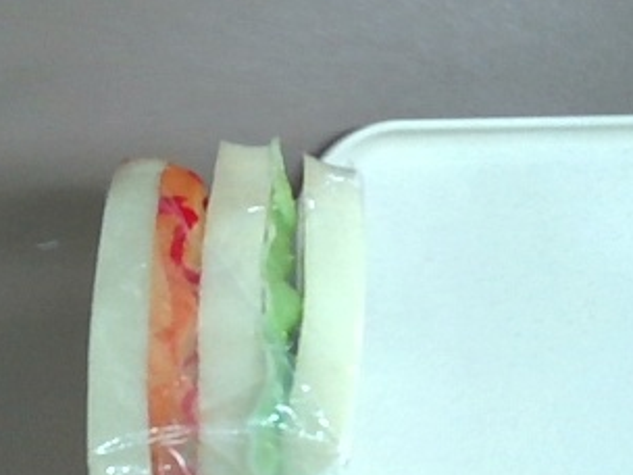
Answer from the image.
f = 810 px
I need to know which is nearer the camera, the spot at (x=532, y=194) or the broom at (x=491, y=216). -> I'd need a view that shows the broom, and this one doesn't.
Quick sanity check: the spot at (x=26, y=209) more than 13 centimeters out from the camera? True or false? -> true
